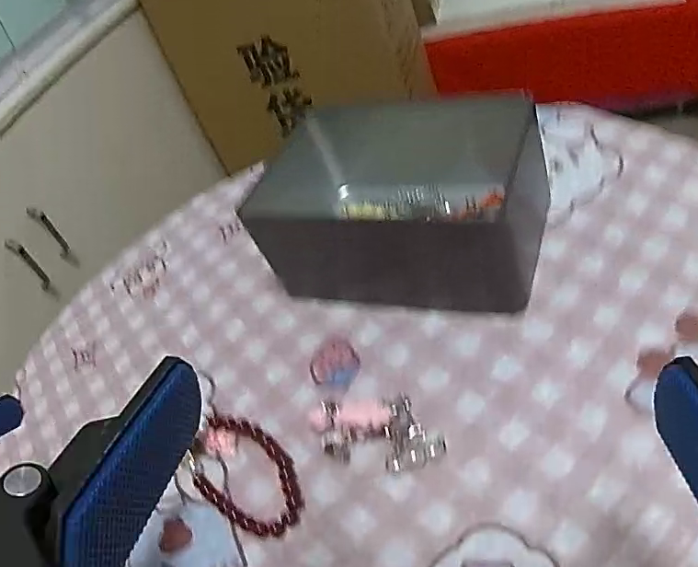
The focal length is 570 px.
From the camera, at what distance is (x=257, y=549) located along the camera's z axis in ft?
0.778

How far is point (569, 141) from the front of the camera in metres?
0.329

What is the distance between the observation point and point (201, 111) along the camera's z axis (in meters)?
1.147

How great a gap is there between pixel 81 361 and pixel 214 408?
132 mm

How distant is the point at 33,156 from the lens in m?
0.789

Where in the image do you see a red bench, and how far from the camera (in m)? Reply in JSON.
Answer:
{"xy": [576, 56], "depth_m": 1.209}

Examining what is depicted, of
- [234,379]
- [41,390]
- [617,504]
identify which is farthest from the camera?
[41,390]

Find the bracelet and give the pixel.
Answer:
[254,475]

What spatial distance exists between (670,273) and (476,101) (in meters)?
0.137

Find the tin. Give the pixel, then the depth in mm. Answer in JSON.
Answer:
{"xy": [410, 217], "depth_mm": 241}

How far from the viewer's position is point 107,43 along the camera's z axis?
36.41 inches

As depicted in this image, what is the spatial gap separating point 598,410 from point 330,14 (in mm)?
886

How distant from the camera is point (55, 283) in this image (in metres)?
0.827

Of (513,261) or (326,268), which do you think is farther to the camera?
(326,268)

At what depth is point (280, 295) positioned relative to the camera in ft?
1.121

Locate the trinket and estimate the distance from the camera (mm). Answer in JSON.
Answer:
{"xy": [383, 429], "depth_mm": 251}

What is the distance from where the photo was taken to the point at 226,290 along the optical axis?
0.362 metres

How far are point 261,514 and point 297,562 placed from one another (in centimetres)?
3.1

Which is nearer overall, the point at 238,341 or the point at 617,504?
the point at 617,504

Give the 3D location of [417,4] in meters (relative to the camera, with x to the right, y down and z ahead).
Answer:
(0.153, -0.661, 1.230)

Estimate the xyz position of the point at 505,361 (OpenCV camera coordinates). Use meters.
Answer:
(0.072, 0.037, 0.256)
